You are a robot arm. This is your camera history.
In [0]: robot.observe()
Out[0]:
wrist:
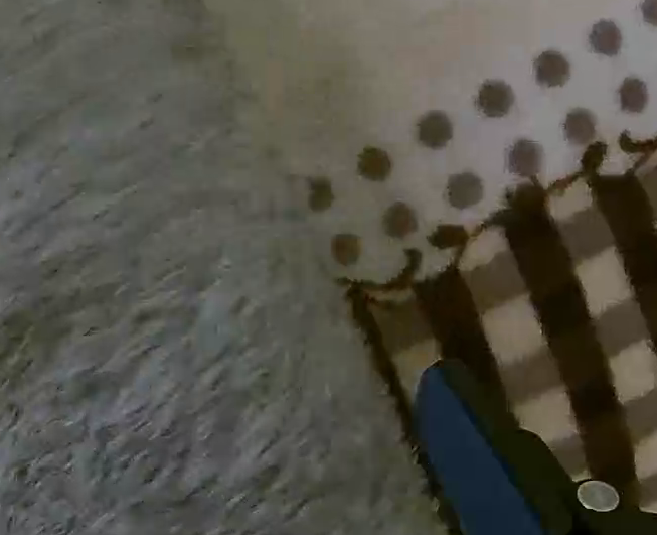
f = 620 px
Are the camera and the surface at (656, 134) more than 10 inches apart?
no
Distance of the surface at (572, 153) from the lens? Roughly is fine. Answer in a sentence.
The depth of the surface at (572, 153) is 7 inches.
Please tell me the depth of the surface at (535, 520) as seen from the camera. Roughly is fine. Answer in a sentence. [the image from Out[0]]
As far as I can tell, the surface at (535, 520) is 3 inches from the camera.
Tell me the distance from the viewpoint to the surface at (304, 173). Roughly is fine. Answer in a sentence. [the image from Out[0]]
From the lens, the surface at (304, 173) is about 8 inches away.
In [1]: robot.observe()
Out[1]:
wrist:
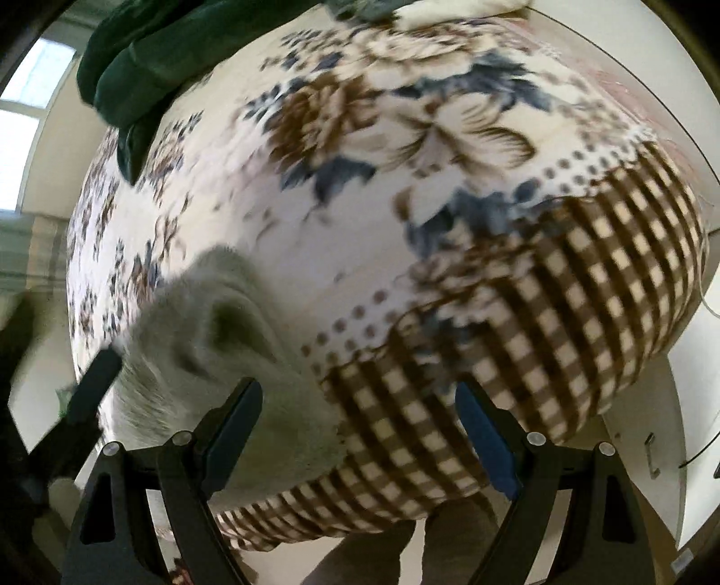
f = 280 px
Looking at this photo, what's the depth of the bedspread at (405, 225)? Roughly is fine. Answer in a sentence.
The distance from the camera to the bedspread at (405, 225) is 9 inches.
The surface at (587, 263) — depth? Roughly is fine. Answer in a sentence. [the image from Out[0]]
The z-distance from the camera to the surface at (587, 263) is 8 inches.
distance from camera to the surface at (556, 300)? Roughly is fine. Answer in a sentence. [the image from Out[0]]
The image puts the surface at (556, 300) at a depth of 8 inches.
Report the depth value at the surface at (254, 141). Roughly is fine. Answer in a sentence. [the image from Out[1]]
The depth at the surface at (254, 141) is 13 inches.
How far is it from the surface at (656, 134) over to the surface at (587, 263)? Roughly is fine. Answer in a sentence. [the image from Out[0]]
The vector from the surface at (656, 134) to the surface at (587, 263) has a length of 2 inches.
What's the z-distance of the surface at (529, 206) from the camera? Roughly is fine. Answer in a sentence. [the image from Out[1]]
The surface at (529, 206) lies at roughly 8 inches from the camera.
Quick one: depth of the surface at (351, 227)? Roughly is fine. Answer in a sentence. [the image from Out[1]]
Along the camera's viewing axis, the surface at (351, 227) is 10 inches out.
